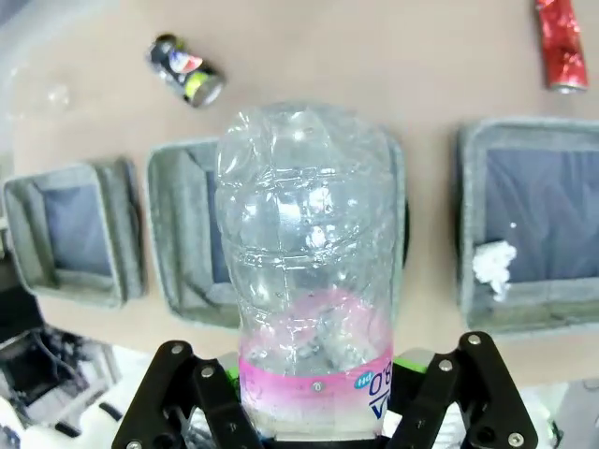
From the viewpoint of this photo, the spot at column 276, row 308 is 9.6 centimetres away.
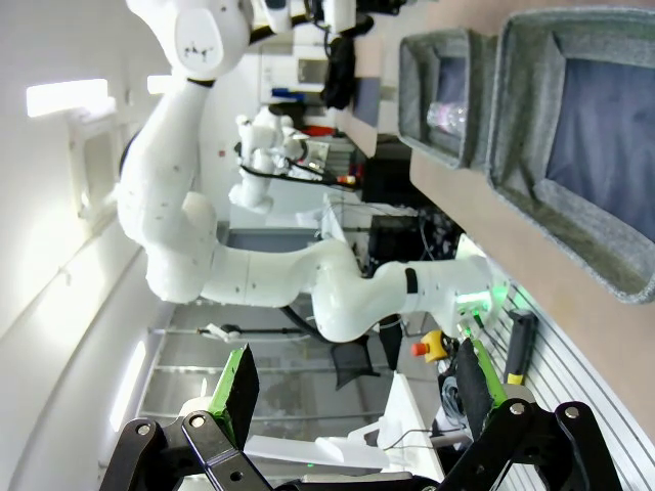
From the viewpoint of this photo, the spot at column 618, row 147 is 28.3 centimetres away.
